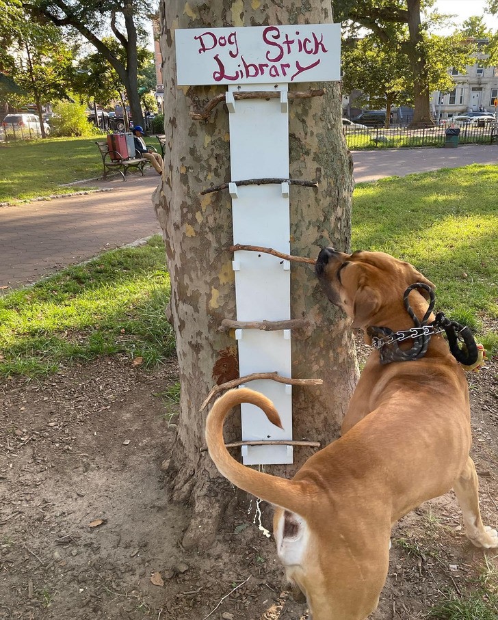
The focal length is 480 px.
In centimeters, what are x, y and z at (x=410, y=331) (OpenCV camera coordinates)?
(75, 10, 223)

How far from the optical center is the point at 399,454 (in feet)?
5.79

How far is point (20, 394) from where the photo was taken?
3799 mm

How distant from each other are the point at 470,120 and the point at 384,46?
7320 millimetres

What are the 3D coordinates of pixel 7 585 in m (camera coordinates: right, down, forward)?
(-1.19, 1.36, 2.35)

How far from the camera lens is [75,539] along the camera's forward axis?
259 cm

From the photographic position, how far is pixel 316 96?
219 centimetres

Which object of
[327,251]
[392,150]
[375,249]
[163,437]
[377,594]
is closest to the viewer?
[377,594]

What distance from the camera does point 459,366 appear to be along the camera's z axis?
2.31m

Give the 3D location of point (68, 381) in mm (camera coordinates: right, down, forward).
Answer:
(-1500, 590, 3959)

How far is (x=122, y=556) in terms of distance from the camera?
8.18ft

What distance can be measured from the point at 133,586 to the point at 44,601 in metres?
0.41

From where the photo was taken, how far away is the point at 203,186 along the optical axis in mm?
2271

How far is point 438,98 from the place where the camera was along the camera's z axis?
62031 mm

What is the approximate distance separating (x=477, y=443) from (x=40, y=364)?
347 centimetres

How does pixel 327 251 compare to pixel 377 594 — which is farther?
pixel 327 251

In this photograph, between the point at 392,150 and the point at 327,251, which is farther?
the point at 392,150

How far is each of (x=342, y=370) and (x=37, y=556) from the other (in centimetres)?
189

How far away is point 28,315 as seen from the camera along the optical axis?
15.8 feet

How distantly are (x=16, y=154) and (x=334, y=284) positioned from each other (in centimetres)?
2345

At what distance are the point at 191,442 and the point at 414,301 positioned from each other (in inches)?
59.1

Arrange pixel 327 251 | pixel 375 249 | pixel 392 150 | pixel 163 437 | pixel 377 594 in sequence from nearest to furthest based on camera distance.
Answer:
1. pixel 377 594
2. pixel 327 251
3. pixel 163 437
4. pixel 375 249
5. pixel 392 150

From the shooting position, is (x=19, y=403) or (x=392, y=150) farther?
(x=392, y=150)
